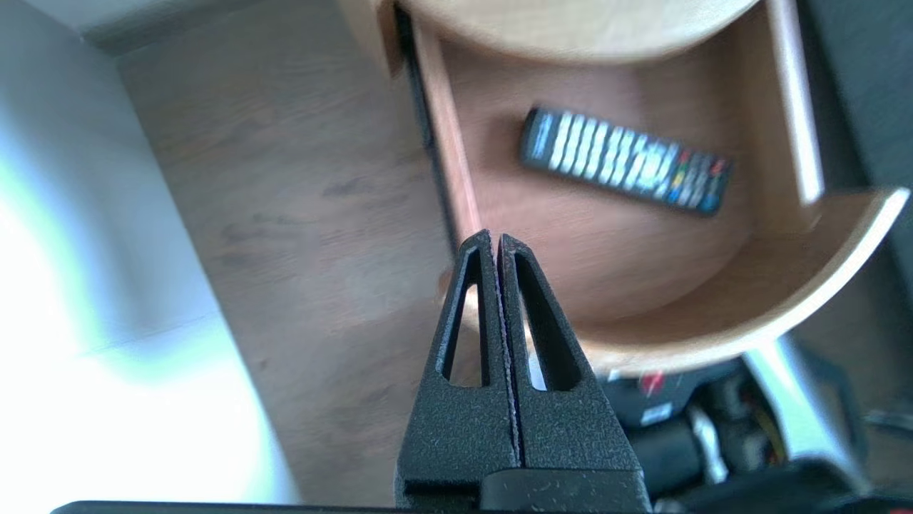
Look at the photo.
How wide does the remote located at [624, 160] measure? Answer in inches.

2.1 inches

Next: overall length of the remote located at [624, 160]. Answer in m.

0.183 meters

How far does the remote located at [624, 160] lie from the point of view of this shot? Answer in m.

0.393 meters

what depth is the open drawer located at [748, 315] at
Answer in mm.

336 millimeters

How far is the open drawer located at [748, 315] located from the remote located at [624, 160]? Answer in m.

0.156 meters

